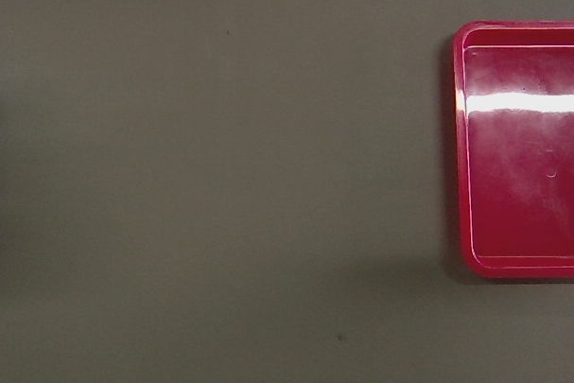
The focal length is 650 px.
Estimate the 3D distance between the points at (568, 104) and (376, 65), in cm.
25.8
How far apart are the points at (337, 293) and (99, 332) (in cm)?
31.2
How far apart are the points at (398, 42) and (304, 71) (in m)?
0.135
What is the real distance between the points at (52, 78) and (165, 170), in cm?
19.8
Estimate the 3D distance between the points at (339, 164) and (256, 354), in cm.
27.1
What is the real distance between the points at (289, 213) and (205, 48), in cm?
24.9
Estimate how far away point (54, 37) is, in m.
0.880
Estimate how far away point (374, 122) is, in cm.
86.9
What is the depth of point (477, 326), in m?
0.838
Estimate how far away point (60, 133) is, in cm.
86.8
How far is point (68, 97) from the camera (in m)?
0.874
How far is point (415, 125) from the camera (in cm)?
86.3
